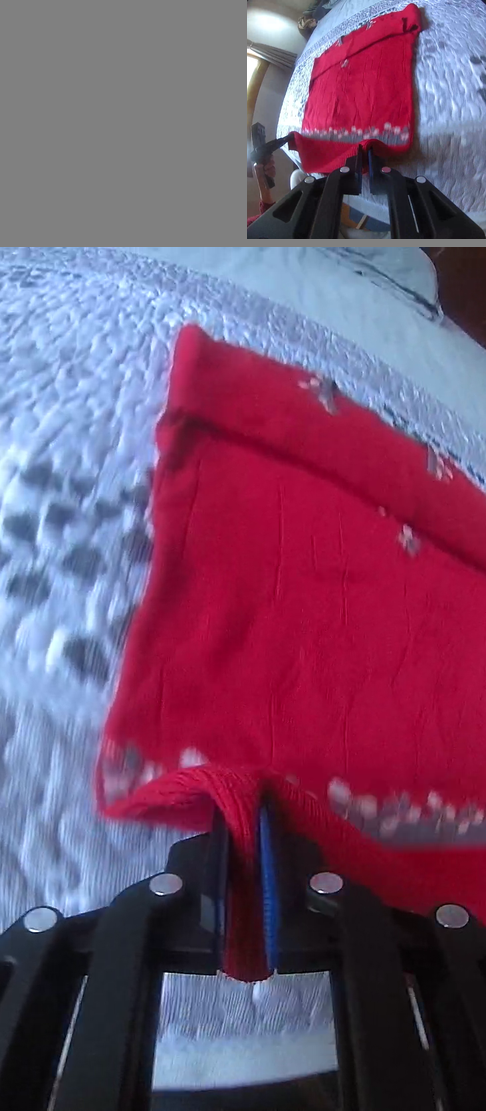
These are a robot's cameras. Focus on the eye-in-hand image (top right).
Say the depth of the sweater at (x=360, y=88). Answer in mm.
About 256 millimeters.
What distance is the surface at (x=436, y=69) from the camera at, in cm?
Approximately 15.5 centimeters.
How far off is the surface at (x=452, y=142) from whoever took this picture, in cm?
Roughly 12.5 centimeters from the viewpoint.
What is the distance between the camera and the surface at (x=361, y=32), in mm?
The surface at (x=361, y=32) sits about 340 millimeters away.
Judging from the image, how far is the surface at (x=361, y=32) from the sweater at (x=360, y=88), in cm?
Somewhere around 27.8 centimeters.
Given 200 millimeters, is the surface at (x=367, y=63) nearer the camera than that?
nope
